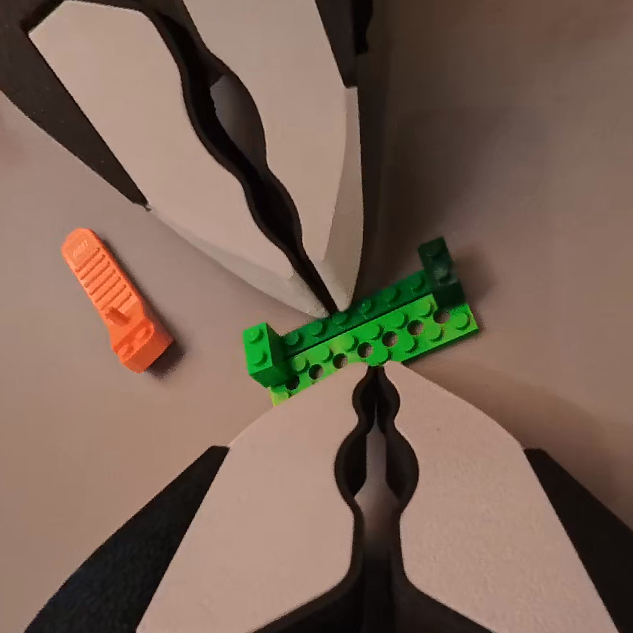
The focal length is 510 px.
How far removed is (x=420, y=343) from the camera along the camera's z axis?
5.57 inches

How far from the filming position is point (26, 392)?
0.650 feet

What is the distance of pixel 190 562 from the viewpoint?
71 mm

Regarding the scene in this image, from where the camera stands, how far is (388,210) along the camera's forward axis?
0.168 m

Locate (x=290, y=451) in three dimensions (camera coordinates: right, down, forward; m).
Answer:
(-0.004, 0.026, 0.093)

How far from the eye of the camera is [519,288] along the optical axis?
14.0 cm

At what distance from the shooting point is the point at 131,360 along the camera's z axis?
16.8cm

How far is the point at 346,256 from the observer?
5.67 inches

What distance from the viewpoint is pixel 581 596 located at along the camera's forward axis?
0.195 ft

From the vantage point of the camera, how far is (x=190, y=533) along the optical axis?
0.076 m
